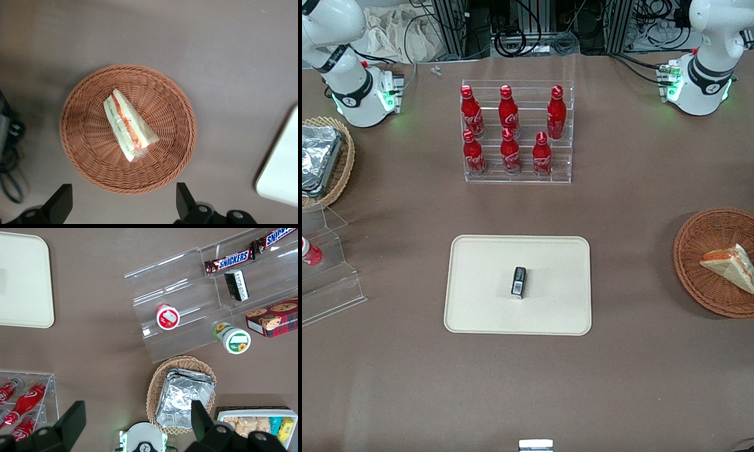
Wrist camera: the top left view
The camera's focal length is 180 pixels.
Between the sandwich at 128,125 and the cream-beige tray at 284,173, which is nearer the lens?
The sandwich
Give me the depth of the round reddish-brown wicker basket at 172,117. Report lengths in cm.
42.4 cm
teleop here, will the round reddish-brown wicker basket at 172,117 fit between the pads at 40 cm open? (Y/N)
Y
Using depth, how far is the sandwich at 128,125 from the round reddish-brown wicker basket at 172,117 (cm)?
12.9 cm
